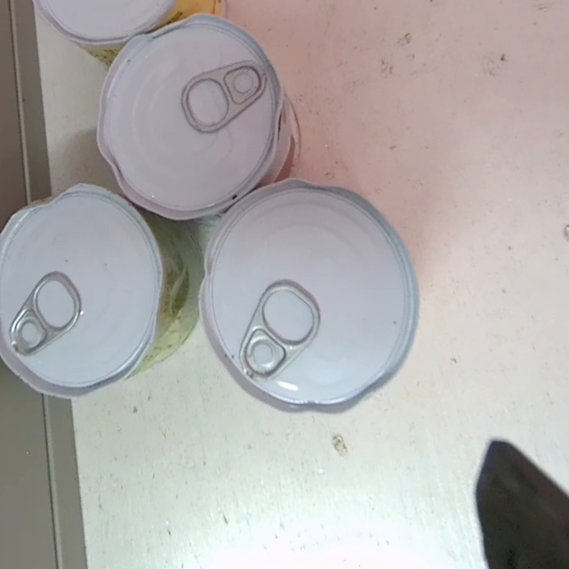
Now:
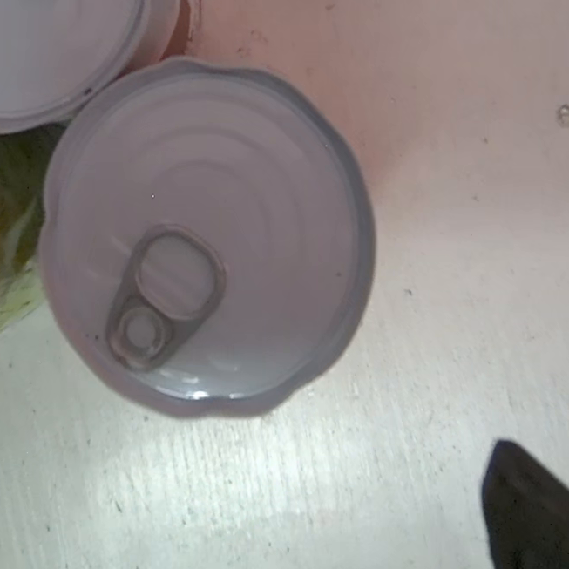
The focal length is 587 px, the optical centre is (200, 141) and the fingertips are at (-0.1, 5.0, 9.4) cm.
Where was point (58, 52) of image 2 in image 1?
[216, 172]
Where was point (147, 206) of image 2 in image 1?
[270, 268]
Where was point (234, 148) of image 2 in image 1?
[327, 236]
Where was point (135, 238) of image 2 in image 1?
[261, 289]
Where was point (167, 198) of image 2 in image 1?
[283, 264]
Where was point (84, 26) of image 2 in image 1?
[233, 156]
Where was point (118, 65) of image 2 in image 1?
[254, 181]
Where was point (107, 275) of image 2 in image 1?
[242, 313]
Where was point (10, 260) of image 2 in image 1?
[171, 306]
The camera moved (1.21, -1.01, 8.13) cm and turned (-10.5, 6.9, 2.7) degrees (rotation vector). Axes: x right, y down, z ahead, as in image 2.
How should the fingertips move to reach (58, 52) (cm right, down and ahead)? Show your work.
Match in image 1: (216, 172)
Lens distortion: small
Without the rotation = (216, 172) rotated by (10.5, -6.9, -2.7) degrees = (144, 65)
Parallax in x = 144 - 58 = 86 px
Pixels from centre = 144 - 200 = -56 px
Depth = (focal length * move right - pixels from centre * move ahead) / parallax = (587 * 1.21 - (-56) * 8.13) / 86 = (710.27 - (-455.28)) / 86 = 1165.55 / 86 = 13.6 cm
Right of the camera: about -3.3 cm
Down from the camera: about -1.9 cm
Offset = (right, down, depth) - fingertips = (-3.3, -1.9, 13.6) - (-0.1, 5.0, 9.4) = (-3.2, -6.9, 4.2) cm
Between the fingers? no
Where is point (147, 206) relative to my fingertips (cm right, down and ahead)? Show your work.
Match in image 1: (270, 268)
Lens distortion: small
Without the rotation = (270, 268) rotated by (10.5, -6.9, -2.7) degrees = (201, 156)
Parallax in x = 201 - 147 = 54 px
Pixels from centre = 201 - 200 = 1 px
Depth = (focal length * move right - pixels from centre * move ahead) / parallax = (587 * 1.21 - 1 * 8.13) / 54 = (710.27 - 8.13) / 54 = 702.14 / 54 = 13.0 cm
Right of the camera = (x - centre x) * depth / focal length = (147 - 200) * 13.0 / 587 = -1.2 cm
Down from the camera = (y - centre y) * depth / focal length = (206 - 141) * 13.0 / 587 = 1.4 cm
Offset = (right, down, depth) - fingertips = (-1.2, 1.4, 13.0) - (-0.1, 5.0, 9.4) = (-1.1, -3.6, 3.6) cm
Between the fingers? no
